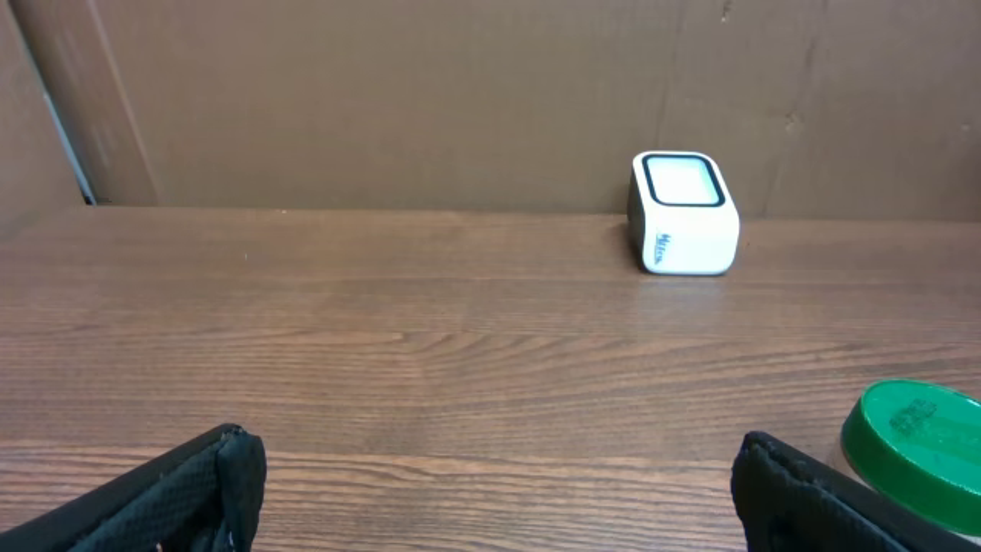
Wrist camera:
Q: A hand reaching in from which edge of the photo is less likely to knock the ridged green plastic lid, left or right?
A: left
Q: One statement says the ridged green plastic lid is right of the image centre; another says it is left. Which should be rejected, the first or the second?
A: the second
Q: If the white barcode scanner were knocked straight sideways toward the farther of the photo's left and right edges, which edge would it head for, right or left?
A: left
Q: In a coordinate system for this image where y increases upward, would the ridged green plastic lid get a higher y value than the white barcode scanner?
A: no
